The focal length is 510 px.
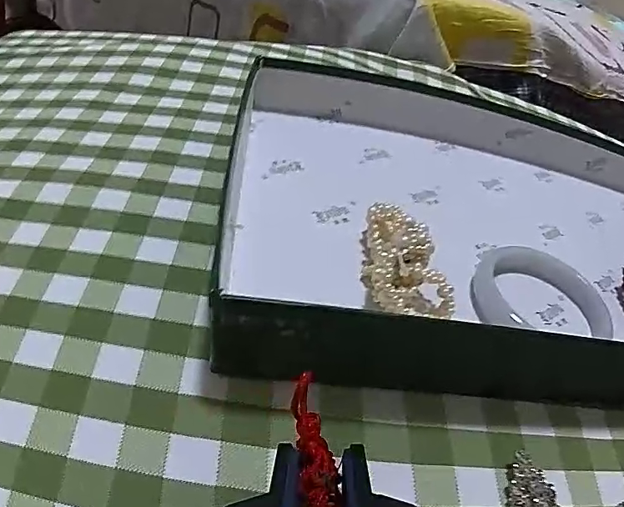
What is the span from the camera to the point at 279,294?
186mm

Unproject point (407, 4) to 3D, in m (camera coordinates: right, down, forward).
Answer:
(0.098, -0.268, 0.497)

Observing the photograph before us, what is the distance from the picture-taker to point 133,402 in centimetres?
14.2

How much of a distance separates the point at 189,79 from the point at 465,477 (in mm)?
301

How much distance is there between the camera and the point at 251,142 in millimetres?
275

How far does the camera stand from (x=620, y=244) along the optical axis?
0.918 ft

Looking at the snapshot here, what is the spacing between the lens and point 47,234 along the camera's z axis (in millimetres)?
193

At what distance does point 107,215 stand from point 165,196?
0.03 meters

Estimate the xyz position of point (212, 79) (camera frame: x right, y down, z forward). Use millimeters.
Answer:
(-69, -123, 341)

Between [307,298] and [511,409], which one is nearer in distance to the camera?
[511,409]

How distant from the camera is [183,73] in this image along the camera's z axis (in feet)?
1.11

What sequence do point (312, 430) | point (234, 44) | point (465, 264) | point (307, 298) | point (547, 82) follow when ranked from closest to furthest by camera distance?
point (312, 430), point (307, 298), point (465, 264), point (234, 44), point (547, 82)

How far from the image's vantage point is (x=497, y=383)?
0.533 feet

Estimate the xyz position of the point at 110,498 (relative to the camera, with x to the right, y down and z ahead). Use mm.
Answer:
(-54, 63, 117)

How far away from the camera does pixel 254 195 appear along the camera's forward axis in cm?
23.4

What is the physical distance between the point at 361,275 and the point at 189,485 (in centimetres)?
10.6

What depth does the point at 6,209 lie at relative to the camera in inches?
7.90

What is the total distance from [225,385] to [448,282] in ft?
0.35

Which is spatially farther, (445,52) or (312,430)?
(445,52)

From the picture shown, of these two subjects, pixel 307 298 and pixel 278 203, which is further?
pixel 278 203

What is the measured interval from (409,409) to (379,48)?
0.46 meters

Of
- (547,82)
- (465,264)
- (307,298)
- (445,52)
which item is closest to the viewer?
(307,298)

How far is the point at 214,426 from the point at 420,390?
0.227 ft
